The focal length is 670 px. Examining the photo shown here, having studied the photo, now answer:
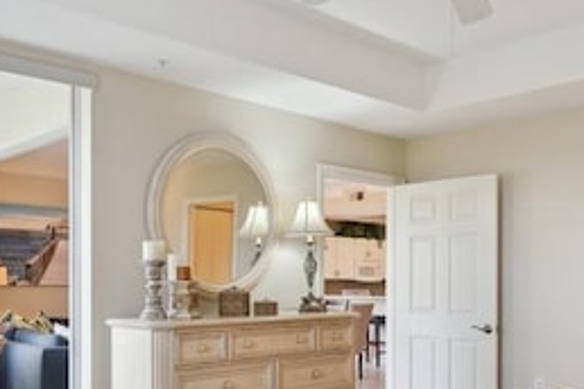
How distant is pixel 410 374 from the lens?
5.10 meters

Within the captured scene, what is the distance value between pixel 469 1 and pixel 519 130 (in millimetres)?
2490

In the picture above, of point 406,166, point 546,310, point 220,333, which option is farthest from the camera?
point 406,166

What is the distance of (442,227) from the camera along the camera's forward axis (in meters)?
5.12

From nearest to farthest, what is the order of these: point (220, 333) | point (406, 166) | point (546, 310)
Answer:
point (220, 333) < point (546, 310) < point (406, 166)

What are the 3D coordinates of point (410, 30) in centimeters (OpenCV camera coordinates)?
(70, -95, 418)

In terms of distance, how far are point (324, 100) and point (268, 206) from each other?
78 centimetres

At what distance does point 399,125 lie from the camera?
17.0 feet

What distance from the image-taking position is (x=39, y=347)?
512 cm

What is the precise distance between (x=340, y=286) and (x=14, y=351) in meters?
6.87

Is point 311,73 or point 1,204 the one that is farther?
point 1,204

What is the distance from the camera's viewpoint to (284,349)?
3.75 m

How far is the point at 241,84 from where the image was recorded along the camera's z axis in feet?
13.6

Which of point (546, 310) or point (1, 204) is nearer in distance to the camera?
point (546, 310)

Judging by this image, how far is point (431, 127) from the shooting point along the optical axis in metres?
5.27

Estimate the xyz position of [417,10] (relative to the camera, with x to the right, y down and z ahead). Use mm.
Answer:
(685, -988, 3879)

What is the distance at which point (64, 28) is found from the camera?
10.8 ft

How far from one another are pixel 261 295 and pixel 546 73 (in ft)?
7.42

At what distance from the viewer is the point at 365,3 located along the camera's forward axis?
378 cm

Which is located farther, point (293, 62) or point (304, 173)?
point (304, 173)

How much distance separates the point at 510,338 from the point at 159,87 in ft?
9.75

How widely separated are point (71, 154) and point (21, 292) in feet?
10.5

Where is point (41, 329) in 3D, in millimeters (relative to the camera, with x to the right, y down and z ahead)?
(-2250, 1220, 5882)
